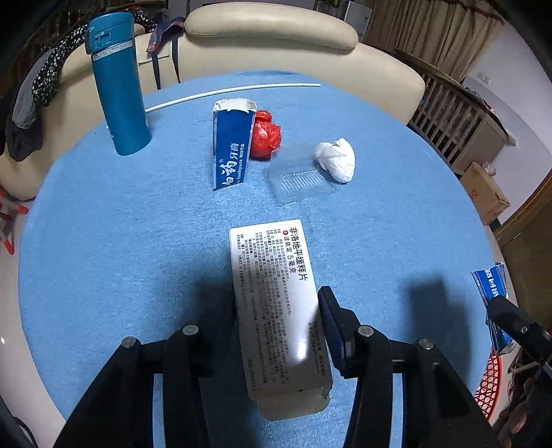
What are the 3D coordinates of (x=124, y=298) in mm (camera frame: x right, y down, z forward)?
(-139, 56, 153)

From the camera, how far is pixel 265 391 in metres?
0.088

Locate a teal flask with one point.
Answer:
(117, 86)

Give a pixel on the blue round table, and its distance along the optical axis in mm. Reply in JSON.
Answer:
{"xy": [104, 224], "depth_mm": 188}

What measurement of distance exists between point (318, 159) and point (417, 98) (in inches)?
29.36

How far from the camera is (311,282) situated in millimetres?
117

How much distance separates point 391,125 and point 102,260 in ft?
2.082

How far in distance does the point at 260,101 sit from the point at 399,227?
14.25 inches

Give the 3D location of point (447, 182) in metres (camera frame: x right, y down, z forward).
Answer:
(0.385, -0.123, 0.346)

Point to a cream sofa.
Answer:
[269,38]

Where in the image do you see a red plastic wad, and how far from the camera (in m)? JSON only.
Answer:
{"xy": [264, 134], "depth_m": 0.235}

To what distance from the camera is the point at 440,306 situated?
19.2 cm

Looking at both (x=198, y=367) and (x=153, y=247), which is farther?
(x=153, y=247)

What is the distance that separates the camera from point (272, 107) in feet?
1.208

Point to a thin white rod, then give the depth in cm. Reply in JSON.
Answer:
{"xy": [234, 89], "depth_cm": 40.1}

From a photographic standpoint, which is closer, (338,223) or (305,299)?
(305,299)

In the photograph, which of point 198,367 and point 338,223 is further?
point 338,223

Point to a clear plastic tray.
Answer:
[300, 177]

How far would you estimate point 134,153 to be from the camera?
25.4cm

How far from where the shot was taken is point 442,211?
28.5 centimetres

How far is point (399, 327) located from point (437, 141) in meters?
2.060

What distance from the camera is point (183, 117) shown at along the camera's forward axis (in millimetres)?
316

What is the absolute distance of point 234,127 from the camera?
0.175m
